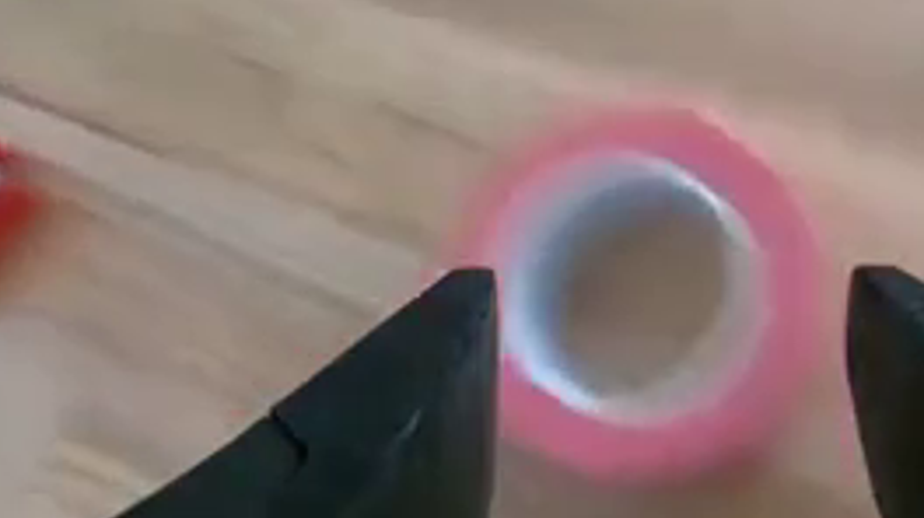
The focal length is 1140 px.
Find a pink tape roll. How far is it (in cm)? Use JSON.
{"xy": [624, 162], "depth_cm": 19.4}
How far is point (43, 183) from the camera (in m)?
0.25
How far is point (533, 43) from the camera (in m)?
0.23
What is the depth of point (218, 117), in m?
0.24
